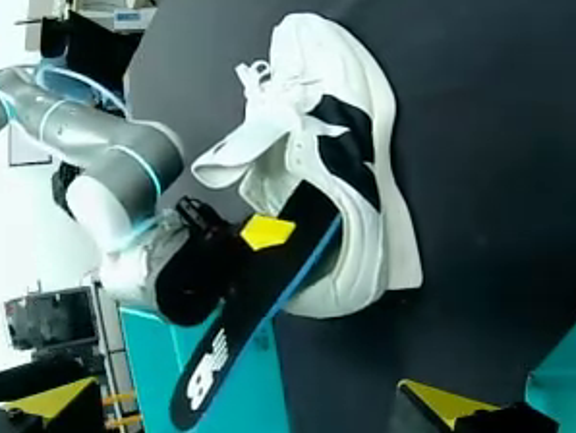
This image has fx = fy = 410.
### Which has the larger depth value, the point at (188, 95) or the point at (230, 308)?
point at (188, 95)

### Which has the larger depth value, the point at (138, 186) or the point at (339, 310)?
point at (138, 186)

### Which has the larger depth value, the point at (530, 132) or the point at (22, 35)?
point at (22, 35)

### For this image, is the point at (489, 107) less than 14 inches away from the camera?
yes

